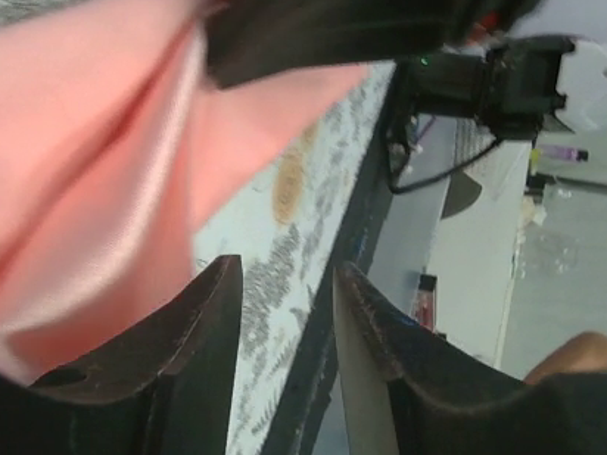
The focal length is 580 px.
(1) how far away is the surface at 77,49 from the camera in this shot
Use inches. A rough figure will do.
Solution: 5
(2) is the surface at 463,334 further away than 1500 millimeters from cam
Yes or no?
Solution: yes
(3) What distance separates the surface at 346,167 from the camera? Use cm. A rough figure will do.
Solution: 41
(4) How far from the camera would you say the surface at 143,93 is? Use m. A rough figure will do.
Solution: 0.16
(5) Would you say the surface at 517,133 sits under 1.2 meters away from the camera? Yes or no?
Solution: yes
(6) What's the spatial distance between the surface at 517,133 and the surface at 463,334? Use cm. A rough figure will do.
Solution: 220
